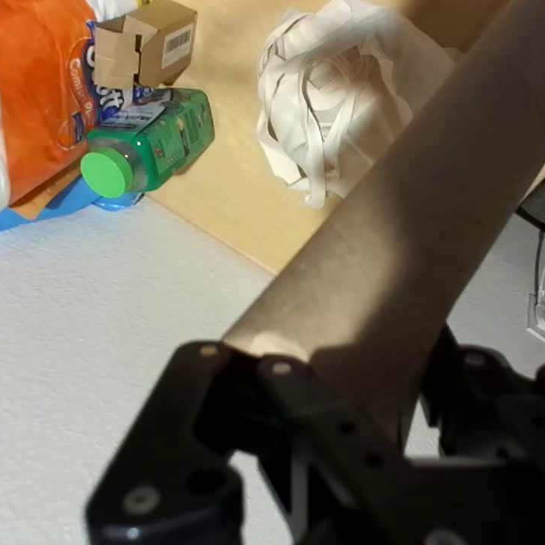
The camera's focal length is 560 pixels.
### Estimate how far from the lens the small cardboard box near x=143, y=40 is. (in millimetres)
Approx. 623 millimetres.

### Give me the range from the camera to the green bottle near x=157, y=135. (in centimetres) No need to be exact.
Approx. 66 centimetres.

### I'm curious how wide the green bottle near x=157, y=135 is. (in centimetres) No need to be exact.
Approx. 11 centimetres.

